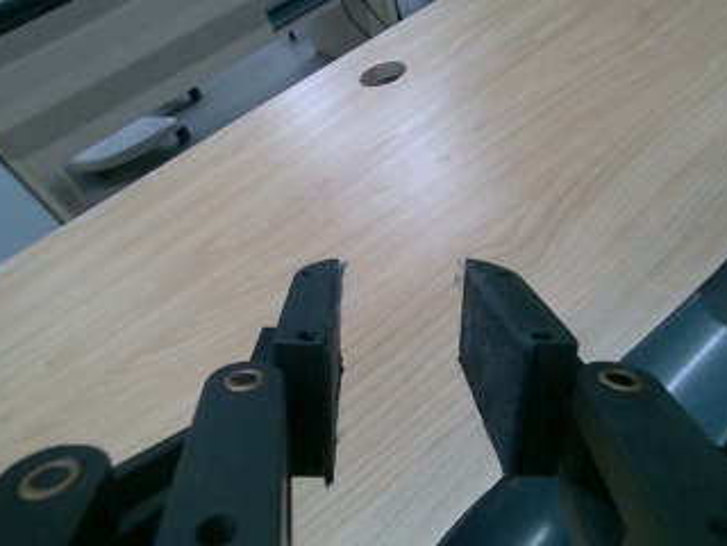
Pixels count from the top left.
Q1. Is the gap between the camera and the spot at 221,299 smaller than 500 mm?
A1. yes

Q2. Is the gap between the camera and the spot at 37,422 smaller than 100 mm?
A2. no

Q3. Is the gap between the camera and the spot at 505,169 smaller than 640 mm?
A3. yes

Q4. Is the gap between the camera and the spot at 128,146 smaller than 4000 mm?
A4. yes

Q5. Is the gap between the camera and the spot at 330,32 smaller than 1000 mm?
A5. no

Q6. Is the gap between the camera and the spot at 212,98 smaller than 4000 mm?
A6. yes

